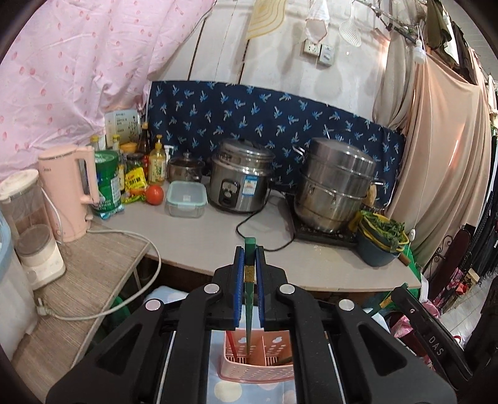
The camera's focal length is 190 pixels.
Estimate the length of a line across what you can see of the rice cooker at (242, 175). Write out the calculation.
Physical size ≈ 23.2 cm
Edge pixels: (211, 172), (270, 179)
Size in the image = √((270 − 211)² + (179 − 172)²) = 59 px
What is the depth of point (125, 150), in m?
0.723
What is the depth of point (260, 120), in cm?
86.6
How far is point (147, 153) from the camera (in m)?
0.793
